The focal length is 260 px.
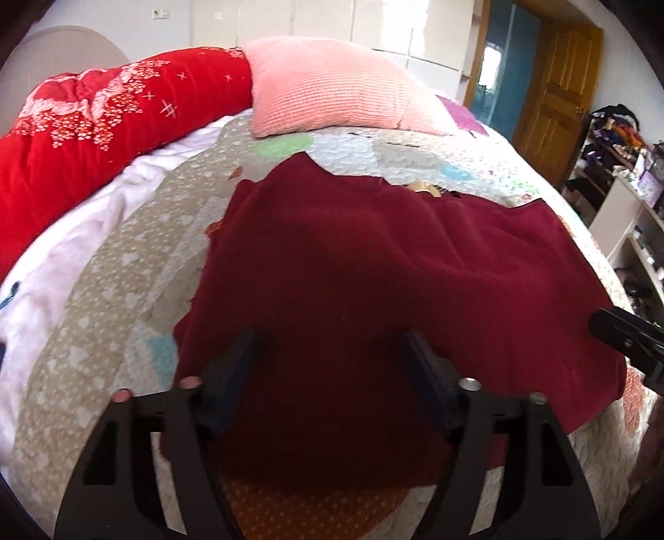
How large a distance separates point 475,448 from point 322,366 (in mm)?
79

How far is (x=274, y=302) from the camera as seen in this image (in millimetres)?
130

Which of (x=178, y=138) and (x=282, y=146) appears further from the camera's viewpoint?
(x=178, y=138)

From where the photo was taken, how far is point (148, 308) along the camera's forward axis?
0.491 ft

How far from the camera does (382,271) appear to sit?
0.479 ft

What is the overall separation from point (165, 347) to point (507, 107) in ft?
11.79

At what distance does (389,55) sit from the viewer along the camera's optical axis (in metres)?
1.32

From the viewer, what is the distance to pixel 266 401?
0.338 ft

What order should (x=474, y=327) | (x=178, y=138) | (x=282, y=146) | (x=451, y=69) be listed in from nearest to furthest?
1. (x=474, y=327)
2. (x=282, y=146)
3. (x=178, y=138)
4. (x=451, y=69)

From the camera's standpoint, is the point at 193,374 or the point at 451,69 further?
the point at 451,69

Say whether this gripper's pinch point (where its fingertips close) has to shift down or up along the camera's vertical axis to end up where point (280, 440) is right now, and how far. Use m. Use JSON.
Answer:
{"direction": "down", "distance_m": 0.038}

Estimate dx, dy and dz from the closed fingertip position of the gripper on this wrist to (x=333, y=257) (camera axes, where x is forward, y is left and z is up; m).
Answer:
(0.020, -0.003, 0.043)

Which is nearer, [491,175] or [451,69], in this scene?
[491,175]

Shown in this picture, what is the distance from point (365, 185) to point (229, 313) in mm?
170

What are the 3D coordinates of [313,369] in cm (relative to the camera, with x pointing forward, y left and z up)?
(11.2, 0.7, -4.5)

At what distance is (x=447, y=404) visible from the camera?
6.6cm

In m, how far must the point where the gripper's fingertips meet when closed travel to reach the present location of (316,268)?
0.04

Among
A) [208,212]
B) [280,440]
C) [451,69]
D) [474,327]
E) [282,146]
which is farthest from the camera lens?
[451,69]

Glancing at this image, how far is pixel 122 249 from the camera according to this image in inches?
7.02

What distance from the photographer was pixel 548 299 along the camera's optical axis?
0.14 meters

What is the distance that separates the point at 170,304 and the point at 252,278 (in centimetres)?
7.5

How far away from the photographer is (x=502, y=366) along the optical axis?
11.4 centimetres

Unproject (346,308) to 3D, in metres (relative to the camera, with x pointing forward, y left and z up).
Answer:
(0.131, -0.009, -0.019)

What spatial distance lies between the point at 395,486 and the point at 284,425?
0.06 metres

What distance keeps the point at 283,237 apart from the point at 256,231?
1.9cm

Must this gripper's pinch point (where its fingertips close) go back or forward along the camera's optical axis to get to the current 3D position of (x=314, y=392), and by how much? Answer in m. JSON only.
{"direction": "back", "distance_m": 0.024}

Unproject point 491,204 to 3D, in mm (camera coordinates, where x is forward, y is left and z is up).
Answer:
(254, -194, 81)
